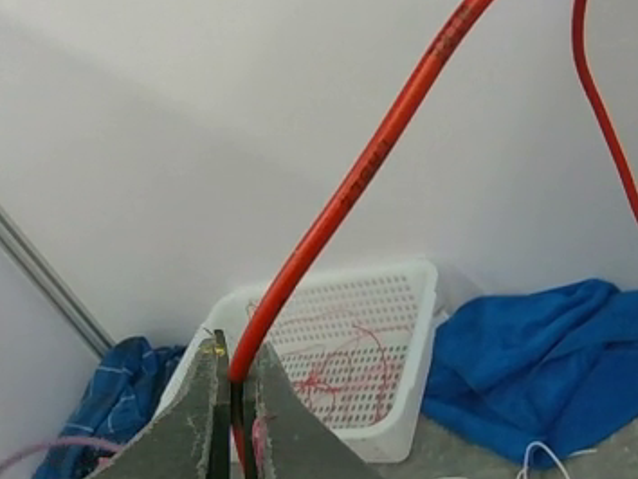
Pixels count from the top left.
the spot at (545,56) camera depth: 70.0 centimeters
camera range to the spot at (31,398): 104.9 centimeters
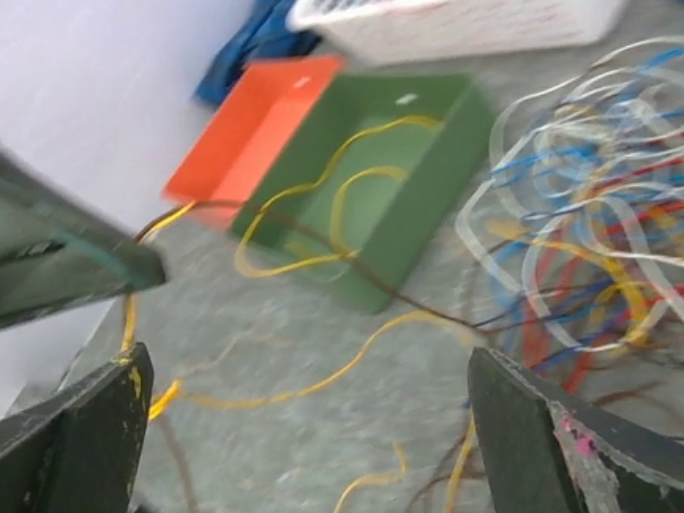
the spot at (447,67) camera depth: 61.9 centimeters
camera range to the spot at (86,408): 10.4 centimeters
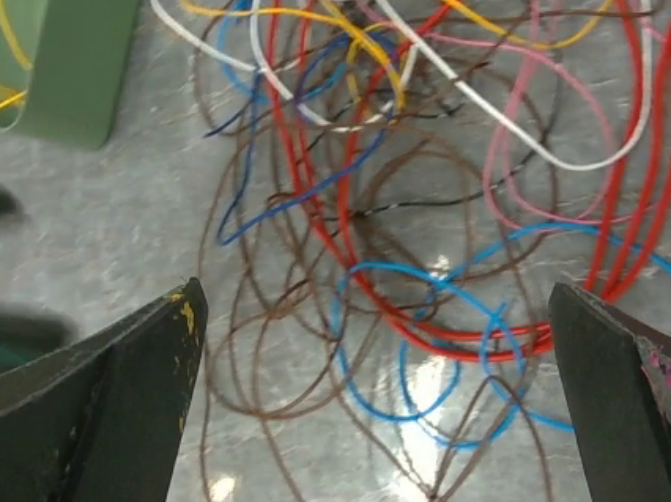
the spot at (216,326) camera depth: 33.4 centimeters
camera range to the spot at (422,40): 28.1 centimeters
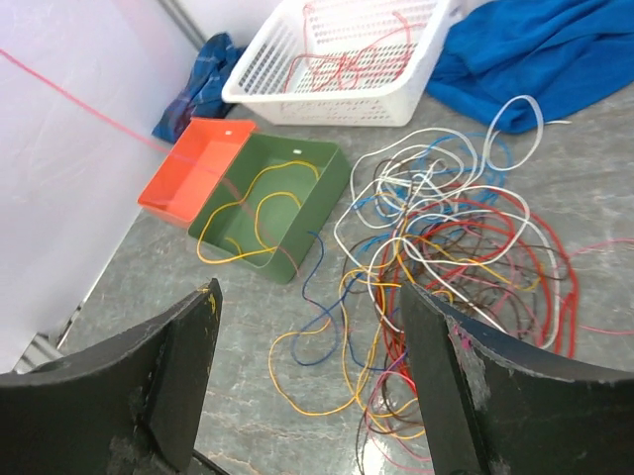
the spot at (140,48) camera depth: 81.7 centimeters
camera range to the spot at (99,228): 81.0 centimeters
